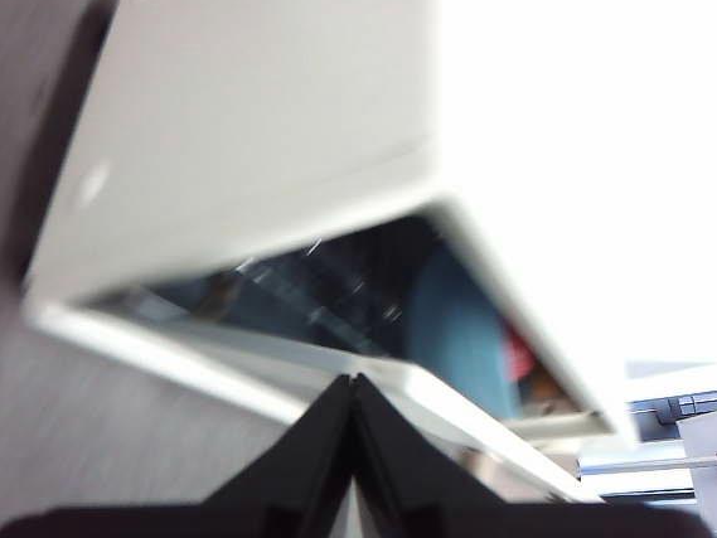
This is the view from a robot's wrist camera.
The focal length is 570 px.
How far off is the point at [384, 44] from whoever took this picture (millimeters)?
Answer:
About 151 millimeters.
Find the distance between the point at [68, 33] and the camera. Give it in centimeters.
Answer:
About 30 centimeters.
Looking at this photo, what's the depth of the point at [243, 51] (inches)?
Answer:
About 7 inches.
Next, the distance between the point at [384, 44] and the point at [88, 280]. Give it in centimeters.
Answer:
About 13 centimeters.
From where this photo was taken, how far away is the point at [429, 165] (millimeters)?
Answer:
About 128 millimeters.
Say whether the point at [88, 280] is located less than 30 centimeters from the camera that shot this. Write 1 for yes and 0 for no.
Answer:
1
